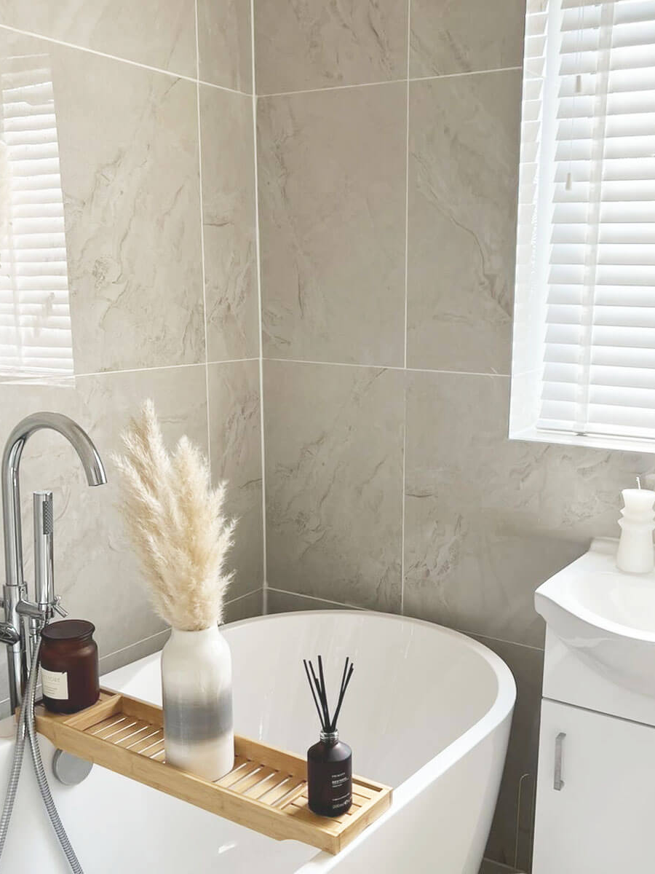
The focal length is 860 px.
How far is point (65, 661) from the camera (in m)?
1.562
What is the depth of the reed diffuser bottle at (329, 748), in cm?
123.2
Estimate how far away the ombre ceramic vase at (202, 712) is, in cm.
134.4
